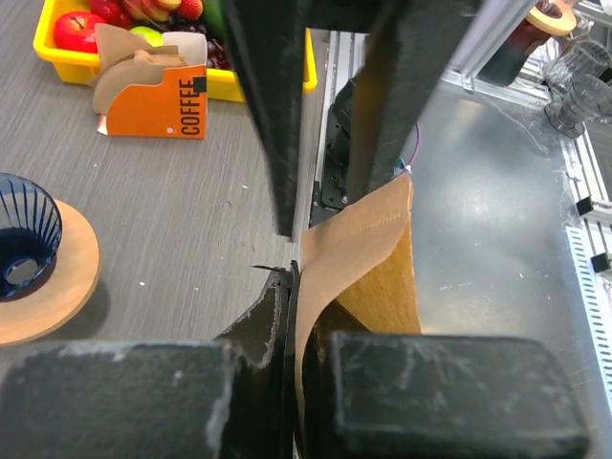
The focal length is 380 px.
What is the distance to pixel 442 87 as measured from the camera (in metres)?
0.738

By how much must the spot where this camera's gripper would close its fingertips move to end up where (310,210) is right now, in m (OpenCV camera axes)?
(0.008, -0.048, 0.391)

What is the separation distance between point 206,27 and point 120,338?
1.497 ft

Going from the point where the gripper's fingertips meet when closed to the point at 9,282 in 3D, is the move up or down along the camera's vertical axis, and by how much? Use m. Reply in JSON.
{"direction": "down", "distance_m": 0.022}

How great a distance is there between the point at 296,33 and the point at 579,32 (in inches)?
36.34

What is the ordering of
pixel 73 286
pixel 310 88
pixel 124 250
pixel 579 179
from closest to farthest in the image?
pixel 73 286
pixel 124 250
pixel 310 88
pixel 579 179

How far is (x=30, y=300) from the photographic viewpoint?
0.899 ft

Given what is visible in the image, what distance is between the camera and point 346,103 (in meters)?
0.467

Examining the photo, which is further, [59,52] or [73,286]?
[59,52]

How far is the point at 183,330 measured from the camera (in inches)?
16.78

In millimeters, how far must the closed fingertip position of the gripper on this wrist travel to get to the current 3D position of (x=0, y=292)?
260

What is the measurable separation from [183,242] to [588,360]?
2.002 ft

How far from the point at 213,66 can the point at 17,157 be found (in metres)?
0.284

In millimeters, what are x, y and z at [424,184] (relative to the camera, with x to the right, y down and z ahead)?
(193, -78, 617)

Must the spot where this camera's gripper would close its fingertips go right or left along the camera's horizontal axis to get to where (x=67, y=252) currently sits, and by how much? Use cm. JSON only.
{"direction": "left", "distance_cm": 18.6}

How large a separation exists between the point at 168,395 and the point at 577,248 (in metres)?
0.786

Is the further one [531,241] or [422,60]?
[531,241]

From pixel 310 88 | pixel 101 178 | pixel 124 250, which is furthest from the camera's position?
pixel 310 88

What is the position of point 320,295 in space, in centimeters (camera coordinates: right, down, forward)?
(0.3, 1.5, 8.7)

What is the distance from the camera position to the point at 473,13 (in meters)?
0.088

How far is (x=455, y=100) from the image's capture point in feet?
2.405

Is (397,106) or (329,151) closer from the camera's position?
(397,106)

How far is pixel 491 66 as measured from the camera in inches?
30.18

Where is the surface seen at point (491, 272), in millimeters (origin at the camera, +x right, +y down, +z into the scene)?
(287, 63, 579)

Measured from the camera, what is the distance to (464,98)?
29.33 inches

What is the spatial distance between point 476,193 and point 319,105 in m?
0.307

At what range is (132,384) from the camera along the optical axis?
31mm
